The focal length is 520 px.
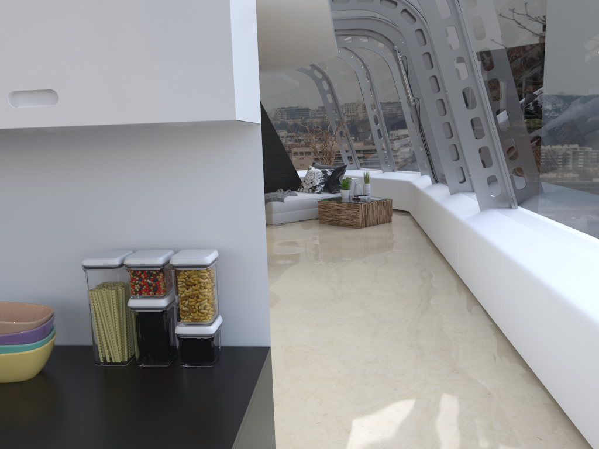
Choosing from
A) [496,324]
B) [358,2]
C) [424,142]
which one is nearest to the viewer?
[496,324]

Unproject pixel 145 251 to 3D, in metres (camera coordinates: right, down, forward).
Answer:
(-0.44, 0.08, 1.49)

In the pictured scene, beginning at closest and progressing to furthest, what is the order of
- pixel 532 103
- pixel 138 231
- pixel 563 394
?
1. pixel 138 231
2. pixel 563 394
3. pixel 532 103

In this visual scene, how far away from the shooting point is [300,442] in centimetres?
255

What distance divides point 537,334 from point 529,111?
1.74m

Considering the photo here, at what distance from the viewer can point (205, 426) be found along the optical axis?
45.0 inches

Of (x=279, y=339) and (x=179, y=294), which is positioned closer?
(x=179, y=294)

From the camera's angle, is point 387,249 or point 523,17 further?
point 387,249

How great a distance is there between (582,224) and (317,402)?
2163mm

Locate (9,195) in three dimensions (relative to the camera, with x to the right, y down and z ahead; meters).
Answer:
(-0.89, -0.09, 1.59)

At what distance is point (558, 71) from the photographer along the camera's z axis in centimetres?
315

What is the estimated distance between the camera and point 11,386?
1365 mm

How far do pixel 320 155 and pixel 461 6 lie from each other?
7363 millimetres

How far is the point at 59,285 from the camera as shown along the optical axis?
1622 millimetres

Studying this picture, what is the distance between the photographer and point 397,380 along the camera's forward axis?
3161mm

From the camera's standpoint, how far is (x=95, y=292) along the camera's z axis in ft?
4.71

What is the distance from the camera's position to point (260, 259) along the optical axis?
1546 millimetres

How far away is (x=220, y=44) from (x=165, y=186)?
1.80 feet

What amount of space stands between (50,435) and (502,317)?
3.29 m

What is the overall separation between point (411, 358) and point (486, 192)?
2326 mm

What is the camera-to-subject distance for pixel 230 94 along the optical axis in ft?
3.72

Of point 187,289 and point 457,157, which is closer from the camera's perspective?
point 187,289

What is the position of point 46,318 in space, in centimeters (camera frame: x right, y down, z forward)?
(-68, 25, 140)
